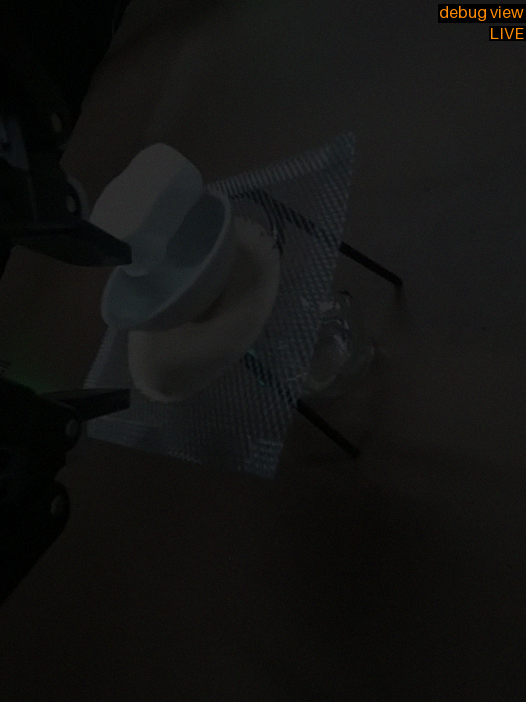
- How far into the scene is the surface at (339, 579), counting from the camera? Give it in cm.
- 22.9 centimeters.
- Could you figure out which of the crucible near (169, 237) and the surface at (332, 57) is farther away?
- Looks like the surface at (332, 57).
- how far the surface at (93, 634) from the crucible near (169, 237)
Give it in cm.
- About 32.7 centimeters apart.
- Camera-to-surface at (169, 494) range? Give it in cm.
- Maybe 32.6 centimeters.
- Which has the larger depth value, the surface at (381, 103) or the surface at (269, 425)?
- That would be the surface at (381, 103).
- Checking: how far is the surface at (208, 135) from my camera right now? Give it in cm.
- The depth is 47.6 centimeters.
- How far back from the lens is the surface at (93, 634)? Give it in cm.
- Close to 32.3 centimeters.
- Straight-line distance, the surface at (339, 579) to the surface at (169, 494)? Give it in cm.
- My estimate is 14.9 centimeters.
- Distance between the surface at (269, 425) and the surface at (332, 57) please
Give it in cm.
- 39.4 centimeters
